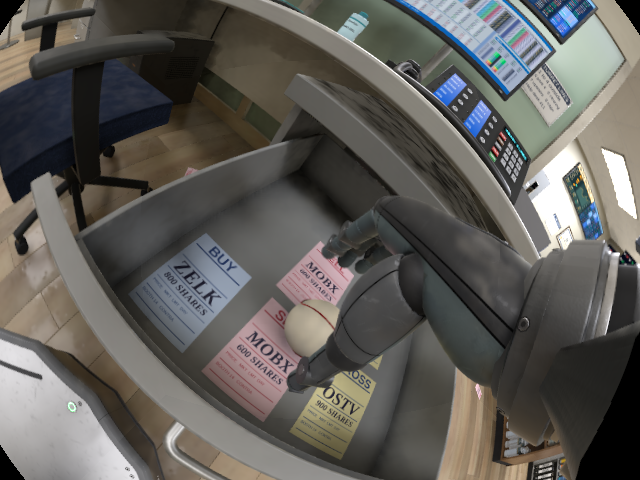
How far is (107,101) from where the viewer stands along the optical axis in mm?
287

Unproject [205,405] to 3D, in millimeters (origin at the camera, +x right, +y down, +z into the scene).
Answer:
(-47, 68, 68)

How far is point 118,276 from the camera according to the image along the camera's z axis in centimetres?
17.0

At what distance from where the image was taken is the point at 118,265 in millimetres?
160

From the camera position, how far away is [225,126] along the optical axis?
1214 millimetres

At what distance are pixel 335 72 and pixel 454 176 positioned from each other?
0.687 m

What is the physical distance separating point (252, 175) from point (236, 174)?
0.047 m

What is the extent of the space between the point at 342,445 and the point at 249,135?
1.410 m

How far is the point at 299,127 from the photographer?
1.107ft

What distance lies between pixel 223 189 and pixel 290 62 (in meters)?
1.002

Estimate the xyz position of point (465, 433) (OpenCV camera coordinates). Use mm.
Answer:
(952, 1266, 894)

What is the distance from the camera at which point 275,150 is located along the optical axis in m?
0.302

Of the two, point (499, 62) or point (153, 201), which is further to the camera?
point (499, 62)

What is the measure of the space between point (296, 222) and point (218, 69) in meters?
1.304

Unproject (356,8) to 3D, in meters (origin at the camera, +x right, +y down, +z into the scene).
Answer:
(0.166, -1.055, 0.651)

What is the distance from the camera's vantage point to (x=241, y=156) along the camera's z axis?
241 millimetres

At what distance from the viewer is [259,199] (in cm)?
36.8

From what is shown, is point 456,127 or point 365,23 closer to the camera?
point 456,127

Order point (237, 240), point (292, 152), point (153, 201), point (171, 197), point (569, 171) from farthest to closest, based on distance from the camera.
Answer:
1. point (569, 171)
2. point (292, 152)
3. point (237, 240)
4. point (171, 197)
5. point (153, 201)

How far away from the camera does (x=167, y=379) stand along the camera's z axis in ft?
0.215

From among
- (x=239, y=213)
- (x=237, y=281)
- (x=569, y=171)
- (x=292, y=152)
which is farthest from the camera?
(x=569, y=171)

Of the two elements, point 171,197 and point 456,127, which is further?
point 456,127

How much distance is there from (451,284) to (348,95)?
13.81 inches
